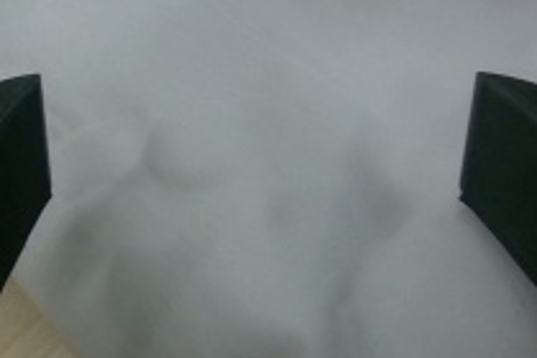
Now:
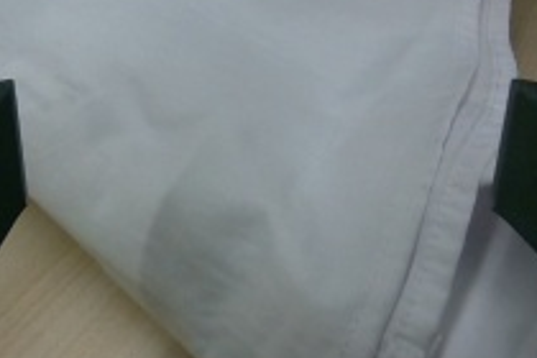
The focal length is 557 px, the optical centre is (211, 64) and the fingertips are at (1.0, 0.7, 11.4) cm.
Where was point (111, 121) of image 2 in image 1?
[103, 168]
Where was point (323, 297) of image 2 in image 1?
out of view
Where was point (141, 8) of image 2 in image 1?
[153, 9]
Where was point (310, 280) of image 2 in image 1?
out of view
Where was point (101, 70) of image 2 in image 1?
[97, 93]
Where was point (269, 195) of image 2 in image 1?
[307, 314]
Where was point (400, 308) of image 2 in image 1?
out of view
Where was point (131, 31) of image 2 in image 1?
[137, 40]
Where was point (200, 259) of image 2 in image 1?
out of view
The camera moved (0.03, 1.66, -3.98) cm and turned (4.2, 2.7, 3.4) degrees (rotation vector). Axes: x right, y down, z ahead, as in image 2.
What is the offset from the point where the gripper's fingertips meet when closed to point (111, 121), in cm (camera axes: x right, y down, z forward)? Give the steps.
In image 1: (103, 168)
Lens distortion: small
Without the rotation = (103, 168) rotated by (-4.2, -2.7, -3.4) degrees = (81, 219)
Parallax in y = 219 - 121 = 98 px
Pixels from centre = 219 - 64 = 155 px
Depth = (focal length * move down - pixels from centre * move ahead) / parallax = (557 * 1.66 - 155 * (-3.98)) / 98 = (924.62 - (-616.9)) / 98 = 1541.52 / 98 = 15.7 cm
Right of the camera = (x - centre x) * depth / focal length = (111 - 211) * 15.7 / 557 = -2.8 cm
Down from the camera = (y - centre y) * depth / focal length = (121 - 64) * 15.7 / 557 = 1.6 cm
Offset = (right, down, depth) - fingertips = (-2.8, 1.6, 15.7) - (1.0, 0.7, 11.4) = (-3.8, 0.9, 4.3) cm
Between the fingers? no
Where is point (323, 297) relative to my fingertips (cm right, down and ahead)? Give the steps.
In image 1: out of view, so can't triangulate
Depth by eye ~ 11.6 cm
Right of the camera = (x - centre x) * depth / focal length = (323 - 211) * 11.6 / 557 = 2.3 cm
Down from the camera = (y - centre y) * depth / focal length = (297 - 64) * 11.6 / 557 = 4.9 cm
Offset = (right, down, depth) - fingertips = (2.3, 4.9, 11.6) - (1.0, 0.7, 11.4) = (1.3, 4.2, 0.2) cm
Between the fingers? no
